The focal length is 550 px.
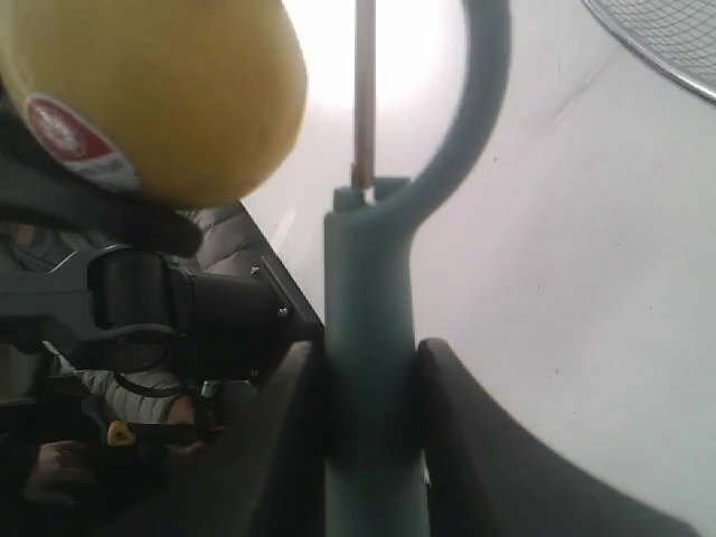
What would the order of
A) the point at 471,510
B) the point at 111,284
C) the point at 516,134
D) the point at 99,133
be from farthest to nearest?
the point at 111,284
the point at 516,134
the point at 99,133
the point at 471,510

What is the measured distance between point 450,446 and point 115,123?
0.254ft

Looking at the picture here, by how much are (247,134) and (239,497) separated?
0.069 meters

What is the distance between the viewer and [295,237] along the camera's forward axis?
0.522m

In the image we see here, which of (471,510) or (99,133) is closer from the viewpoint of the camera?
(471,510)

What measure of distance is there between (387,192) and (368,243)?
0.42 inches

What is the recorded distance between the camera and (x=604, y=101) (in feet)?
1.008

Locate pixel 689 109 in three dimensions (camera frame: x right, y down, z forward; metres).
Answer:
(0.163, -0.066, 0.273)

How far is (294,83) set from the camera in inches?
4.58

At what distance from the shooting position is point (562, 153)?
321mm

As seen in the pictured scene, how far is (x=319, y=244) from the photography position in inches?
19.31

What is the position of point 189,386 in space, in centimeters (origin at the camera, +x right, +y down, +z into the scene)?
(-16.2, 13.9, 54.0)

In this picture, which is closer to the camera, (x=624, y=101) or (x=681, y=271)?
(x=681, y=271)

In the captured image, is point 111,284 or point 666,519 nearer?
point 666,519

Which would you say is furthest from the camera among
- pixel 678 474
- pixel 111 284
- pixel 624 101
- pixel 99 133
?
pixel 111 284

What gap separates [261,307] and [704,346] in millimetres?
353

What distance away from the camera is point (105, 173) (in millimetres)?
107

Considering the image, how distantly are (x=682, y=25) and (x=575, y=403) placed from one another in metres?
0.196

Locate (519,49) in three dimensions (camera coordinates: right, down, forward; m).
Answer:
(0.106, -0.126, 0.361)

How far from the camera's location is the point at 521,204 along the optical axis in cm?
33.5

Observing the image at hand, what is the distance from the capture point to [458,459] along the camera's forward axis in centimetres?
7.4

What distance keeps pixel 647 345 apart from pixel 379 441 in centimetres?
21.1

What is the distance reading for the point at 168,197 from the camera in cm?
11.5
